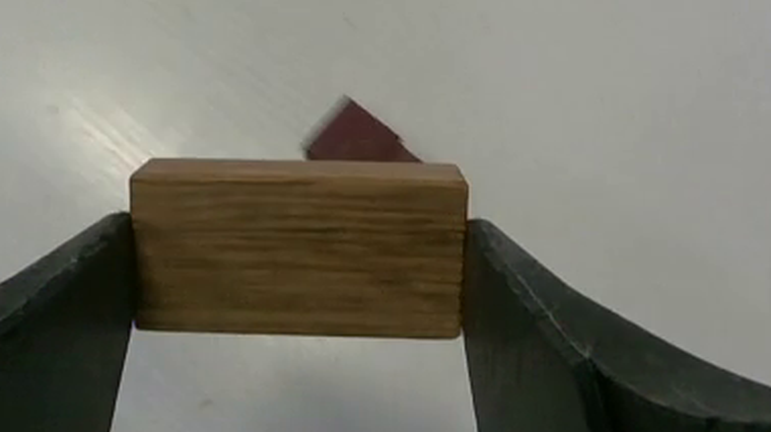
Q: Does the brown block at x=266, y=248 measure less than 1.4 cm from side to side? (Y/N)
A: N
Q: In the real world, how long is the brown block at x=266, y=248? Use centimetres. Number only.
A: 5.7
Q: How far back from the lens is the brown block at x=266, y=248? Use centimetres. Number only.
A: 14.0
